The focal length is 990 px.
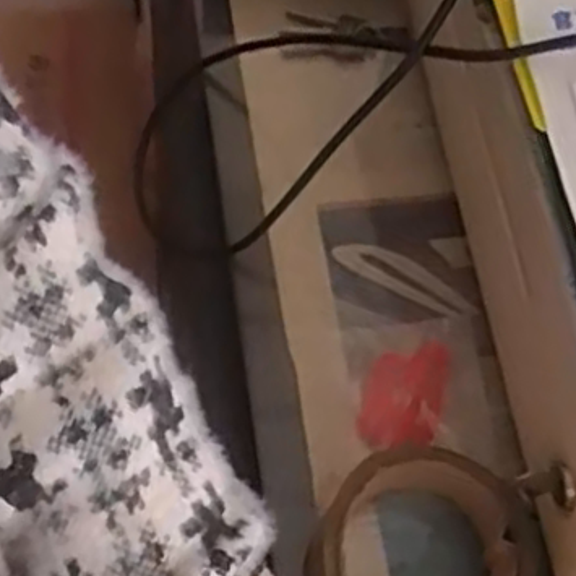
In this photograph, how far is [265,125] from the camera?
0.600 metres

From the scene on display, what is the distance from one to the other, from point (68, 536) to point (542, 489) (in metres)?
0.211

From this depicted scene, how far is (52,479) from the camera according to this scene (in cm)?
32.1

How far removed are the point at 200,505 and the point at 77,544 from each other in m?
0.044

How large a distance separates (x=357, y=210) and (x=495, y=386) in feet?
0.409

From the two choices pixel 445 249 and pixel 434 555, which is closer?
pixel 434 555

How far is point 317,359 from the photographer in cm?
48.9

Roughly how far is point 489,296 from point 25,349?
0.880ft

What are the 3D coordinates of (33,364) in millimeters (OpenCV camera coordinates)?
(-83, 25, 319)

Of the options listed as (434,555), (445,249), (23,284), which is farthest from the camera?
(445,249)

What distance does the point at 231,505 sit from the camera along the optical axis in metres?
0.348

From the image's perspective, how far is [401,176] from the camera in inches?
22.51

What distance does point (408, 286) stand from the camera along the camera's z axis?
1.733 ft

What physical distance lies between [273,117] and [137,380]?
0.982 ft

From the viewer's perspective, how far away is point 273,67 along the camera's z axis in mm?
596

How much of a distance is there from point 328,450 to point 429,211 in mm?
151

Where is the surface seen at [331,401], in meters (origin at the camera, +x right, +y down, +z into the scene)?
(0.021, 0.056, 0.485)

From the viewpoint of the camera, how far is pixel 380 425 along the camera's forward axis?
0.483 m

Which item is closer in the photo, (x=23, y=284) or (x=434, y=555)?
(x=23, y=284)

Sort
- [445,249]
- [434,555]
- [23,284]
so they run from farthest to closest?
[445,249]
[434,555]
[23,284]

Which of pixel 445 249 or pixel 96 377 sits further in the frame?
pixel 445 249

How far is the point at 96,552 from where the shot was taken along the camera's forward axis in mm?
325

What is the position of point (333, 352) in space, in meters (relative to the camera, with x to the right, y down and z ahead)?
(0.022, 0.033, 0.495)
